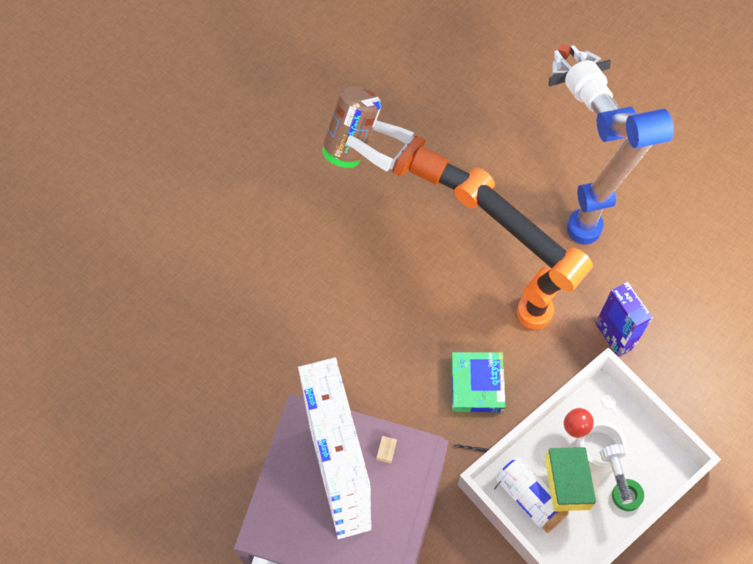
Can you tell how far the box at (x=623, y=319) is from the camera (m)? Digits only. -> 2.08
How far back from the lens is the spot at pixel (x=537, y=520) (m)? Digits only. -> 2.01
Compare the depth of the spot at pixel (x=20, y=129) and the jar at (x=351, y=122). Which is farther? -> spot at pixel (x=20, y=129)
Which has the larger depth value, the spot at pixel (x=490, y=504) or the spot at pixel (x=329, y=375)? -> spot at pixel (x=490, y=504)
